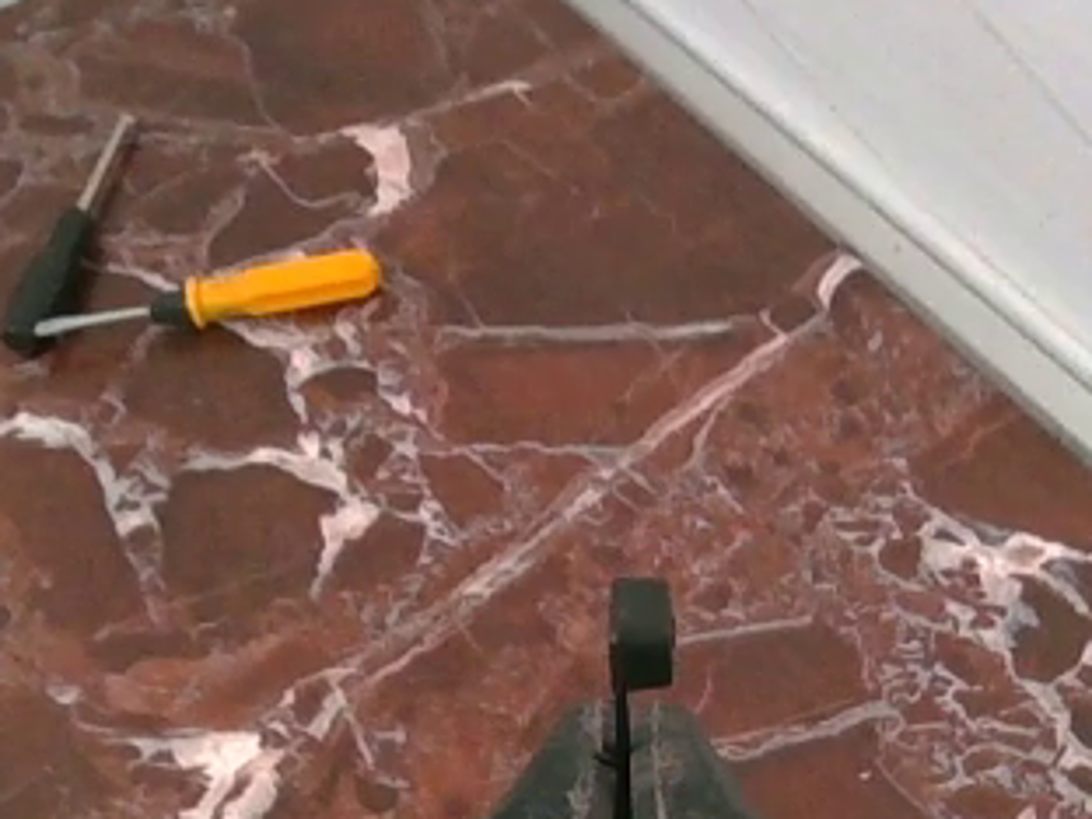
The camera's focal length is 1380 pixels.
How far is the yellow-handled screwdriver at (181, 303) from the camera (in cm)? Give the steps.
Real size ≈ 13.4 cm
Endpoints: (35, 329), (380, 269)
Apparent size = sqrt((380 - 35)^2 + (329 - 269)^2) = 350 px
Depth = focal length * real size / apparent size = 1380 * 13.4 / 350 = 52.8 cm
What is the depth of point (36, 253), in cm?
56.7
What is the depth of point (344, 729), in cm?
42.3
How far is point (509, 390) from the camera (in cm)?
50.1
